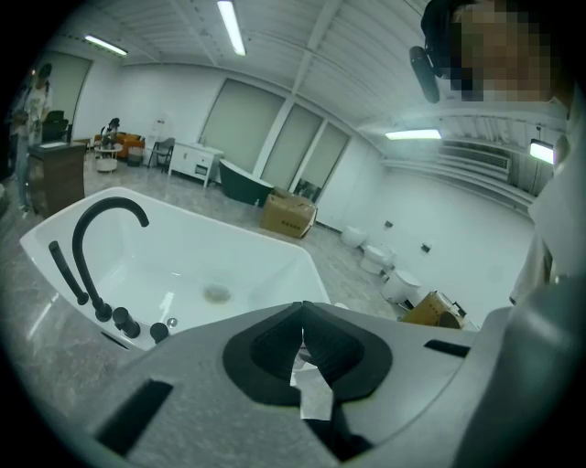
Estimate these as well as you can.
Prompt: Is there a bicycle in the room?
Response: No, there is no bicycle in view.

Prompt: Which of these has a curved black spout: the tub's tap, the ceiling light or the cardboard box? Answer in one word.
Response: Tap

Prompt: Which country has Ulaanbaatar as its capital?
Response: Mongolia

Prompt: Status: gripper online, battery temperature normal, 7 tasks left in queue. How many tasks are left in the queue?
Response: There are 7 tasks left in the queue.

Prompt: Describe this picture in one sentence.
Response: A wide-angle view from a gripper shows a white bathtub with a black tap in a bright room, with toilets, cardboard boxes and furniture further back.

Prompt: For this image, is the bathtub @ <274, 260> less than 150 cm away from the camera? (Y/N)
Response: Y

